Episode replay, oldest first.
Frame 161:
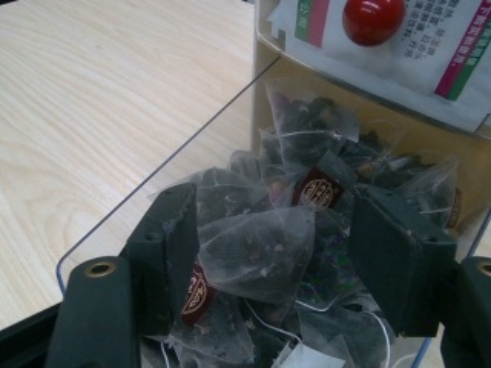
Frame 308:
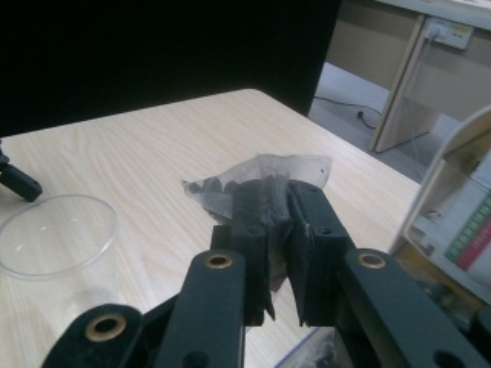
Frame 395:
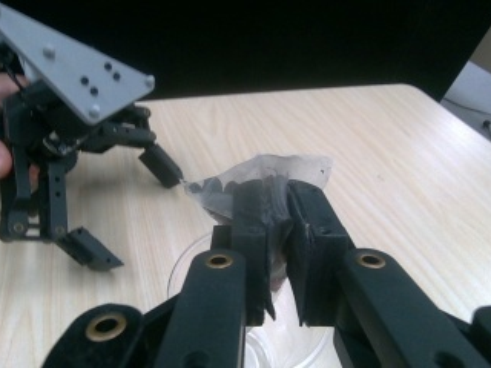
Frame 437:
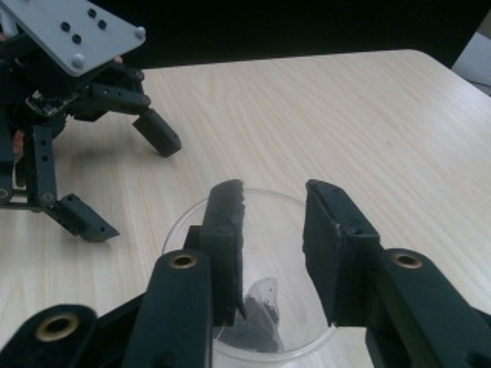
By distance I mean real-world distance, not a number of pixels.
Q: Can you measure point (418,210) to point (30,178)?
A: 0.281m.
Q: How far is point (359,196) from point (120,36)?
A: 0.211m.
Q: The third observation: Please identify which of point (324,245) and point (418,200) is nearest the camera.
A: Point (324,245).
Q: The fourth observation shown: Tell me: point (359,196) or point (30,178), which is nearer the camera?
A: Point (30,178).
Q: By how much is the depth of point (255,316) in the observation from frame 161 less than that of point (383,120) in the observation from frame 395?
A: 0.303m.
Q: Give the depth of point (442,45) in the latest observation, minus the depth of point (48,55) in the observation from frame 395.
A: 0.922m.
